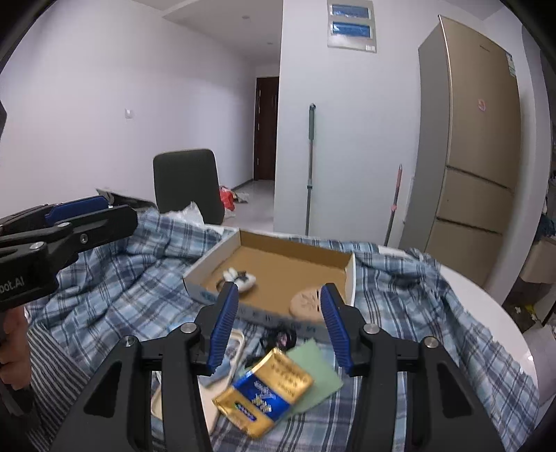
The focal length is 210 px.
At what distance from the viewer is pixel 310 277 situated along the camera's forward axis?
0.38m

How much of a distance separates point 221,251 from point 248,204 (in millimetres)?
2692

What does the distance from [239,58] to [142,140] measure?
243.3 centimetres

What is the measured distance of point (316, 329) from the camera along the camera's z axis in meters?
0.24

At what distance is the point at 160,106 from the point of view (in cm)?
162.4

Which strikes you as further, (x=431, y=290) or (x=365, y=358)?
(x=431, y=290)

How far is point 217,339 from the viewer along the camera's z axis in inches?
3.02

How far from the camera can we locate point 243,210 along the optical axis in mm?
2831

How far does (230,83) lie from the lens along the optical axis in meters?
2.73

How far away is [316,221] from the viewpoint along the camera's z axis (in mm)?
1499

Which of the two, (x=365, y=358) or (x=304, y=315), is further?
(x=304, y=315)

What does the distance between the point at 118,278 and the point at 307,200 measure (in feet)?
4.26

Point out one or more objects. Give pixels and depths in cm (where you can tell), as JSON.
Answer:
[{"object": "round beige disc", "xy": [308, 303], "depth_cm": 29.8}, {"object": "gold-and-blue packet", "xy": [264, 393], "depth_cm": 15.7}, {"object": "green sheet", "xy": [318, 376]}]

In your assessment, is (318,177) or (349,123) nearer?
(349,123)

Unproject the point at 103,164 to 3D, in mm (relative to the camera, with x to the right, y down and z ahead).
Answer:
(-1378, -537, 1215)

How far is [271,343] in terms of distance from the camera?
241 millimetres

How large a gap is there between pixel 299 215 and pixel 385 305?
4.056ft

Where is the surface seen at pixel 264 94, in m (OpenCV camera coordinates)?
(-0.252, -2.685, 3.539)
